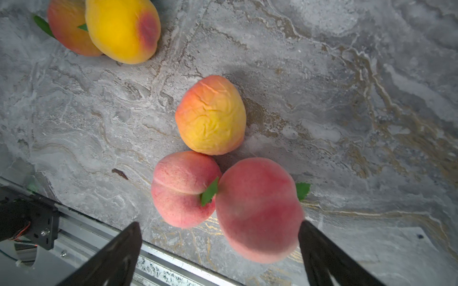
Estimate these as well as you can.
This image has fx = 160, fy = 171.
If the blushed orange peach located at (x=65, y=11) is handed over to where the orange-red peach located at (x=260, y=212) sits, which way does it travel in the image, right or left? Right
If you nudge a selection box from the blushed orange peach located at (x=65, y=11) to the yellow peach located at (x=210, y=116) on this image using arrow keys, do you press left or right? Right
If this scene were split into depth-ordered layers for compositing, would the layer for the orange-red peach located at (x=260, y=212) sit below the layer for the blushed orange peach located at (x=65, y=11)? No
